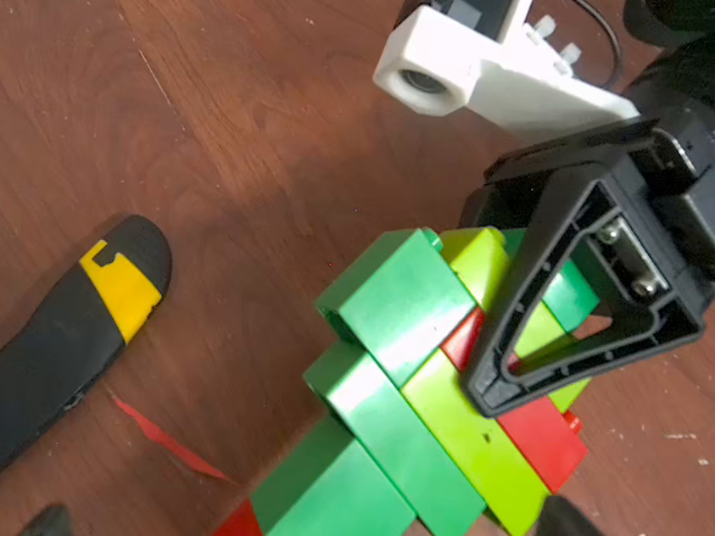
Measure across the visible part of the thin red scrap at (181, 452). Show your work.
Physical size ≈ 5.2 cm
Edges: (116, 405), (218, 479)
Size in the image = √((218 − 116)² + (479 − 405)²) = 126 px
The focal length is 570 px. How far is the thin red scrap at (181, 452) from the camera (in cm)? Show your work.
Depth = focal length × physical size ÷ size in the image = 570 × 5.2 ÷ 126 = 23.5 cm
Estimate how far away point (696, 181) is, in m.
0.183
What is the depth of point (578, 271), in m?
0.199
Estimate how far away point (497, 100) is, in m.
0.224
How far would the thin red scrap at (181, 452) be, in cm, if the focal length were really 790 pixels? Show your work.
Depth = focal length × physical size ÷ size in the image = 790 × 5.2 ÷ 126 = 32.6 cm
